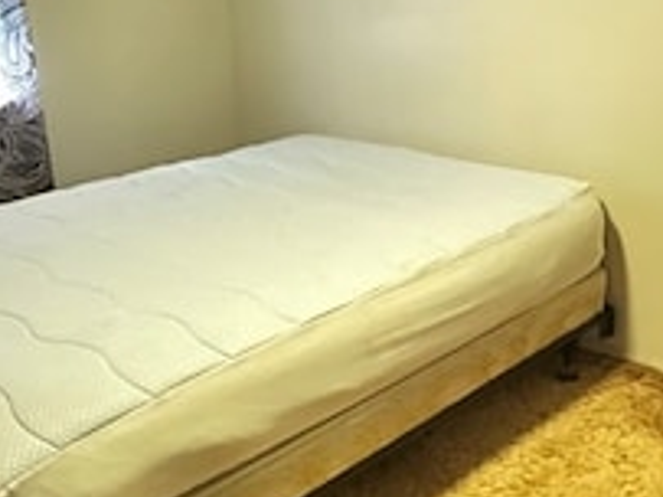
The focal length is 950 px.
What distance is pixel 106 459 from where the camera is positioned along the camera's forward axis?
1.78m

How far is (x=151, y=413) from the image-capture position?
1847mm

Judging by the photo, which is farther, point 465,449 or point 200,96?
point 200,96

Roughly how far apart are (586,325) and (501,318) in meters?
0.48

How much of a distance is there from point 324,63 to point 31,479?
232 cm

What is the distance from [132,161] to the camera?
392 centimetres

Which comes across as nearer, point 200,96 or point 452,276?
point 452,276

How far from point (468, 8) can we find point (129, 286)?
1.49 metres

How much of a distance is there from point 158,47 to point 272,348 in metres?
2.17

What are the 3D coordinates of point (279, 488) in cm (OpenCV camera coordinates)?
(-9, 48, 210)

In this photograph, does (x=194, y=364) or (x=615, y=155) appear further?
(x=615, y=155)

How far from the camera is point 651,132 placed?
2709mm

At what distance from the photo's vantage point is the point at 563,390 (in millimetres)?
2856

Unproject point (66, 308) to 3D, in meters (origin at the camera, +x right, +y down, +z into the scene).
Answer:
(-0.53, 0.11, 2.20)

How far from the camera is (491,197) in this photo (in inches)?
108

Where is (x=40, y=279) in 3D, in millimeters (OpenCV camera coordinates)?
(-630, 56, 2372)

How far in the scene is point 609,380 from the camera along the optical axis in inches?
114

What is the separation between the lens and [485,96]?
315 cm

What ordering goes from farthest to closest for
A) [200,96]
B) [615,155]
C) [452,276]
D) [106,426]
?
1. [200,96]
2. [615,155]
3. [452,276]
4. [106,426]

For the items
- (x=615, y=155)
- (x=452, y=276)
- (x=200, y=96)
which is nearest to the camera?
(x=452, y=276)

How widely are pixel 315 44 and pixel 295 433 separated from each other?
6.60 ft

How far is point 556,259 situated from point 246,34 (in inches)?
75.3

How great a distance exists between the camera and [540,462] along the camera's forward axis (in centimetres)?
250
